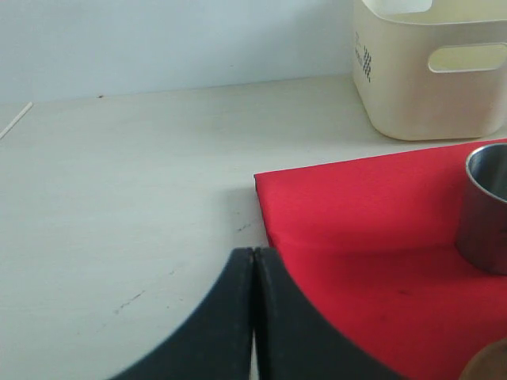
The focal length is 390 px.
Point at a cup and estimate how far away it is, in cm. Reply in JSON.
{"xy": [485, 206], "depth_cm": 28.1}
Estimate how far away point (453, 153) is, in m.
0.387
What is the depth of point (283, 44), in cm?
63.5
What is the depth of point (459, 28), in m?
0.387
